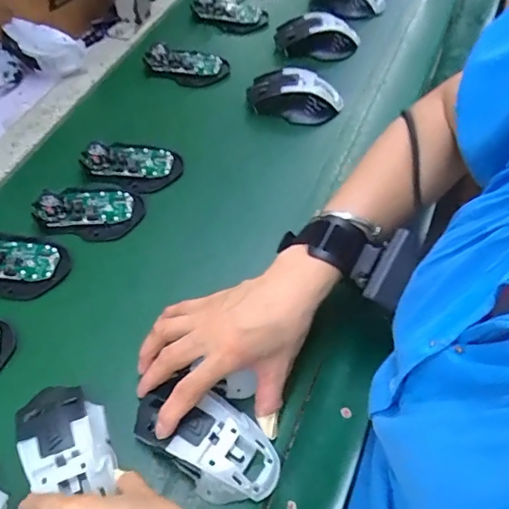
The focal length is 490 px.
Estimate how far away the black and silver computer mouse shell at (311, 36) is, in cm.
67.0
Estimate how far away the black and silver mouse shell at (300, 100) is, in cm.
59.8
